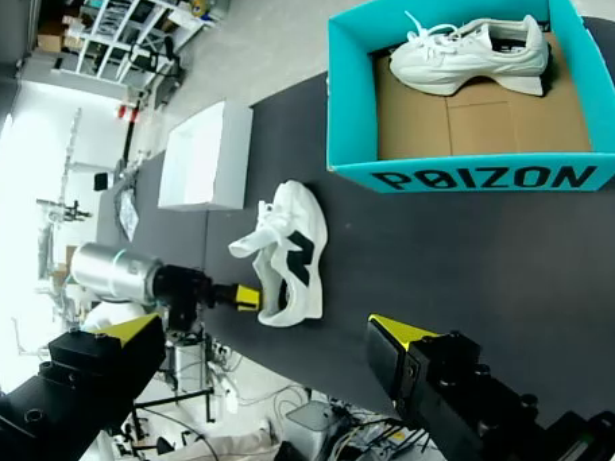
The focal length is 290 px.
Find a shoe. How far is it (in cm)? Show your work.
Location: (289, 237)
Edges: (263, 203), (312, 316)
Span in pixels = sqrt((312 - 263)^2 + (316 - 203)^2) = 123 px
Real span: about 24.7 cm
Distance = focal length * real span / span in pixels = 290 * 24.7 / 123 = 58.2 cm
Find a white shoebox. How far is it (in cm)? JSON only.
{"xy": [205, 161], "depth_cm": 92.7}
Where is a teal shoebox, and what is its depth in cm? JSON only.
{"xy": [382, 33], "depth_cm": 40.3}
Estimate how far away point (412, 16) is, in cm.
32.9
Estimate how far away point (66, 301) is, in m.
1.449
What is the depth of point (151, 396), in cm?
226.3
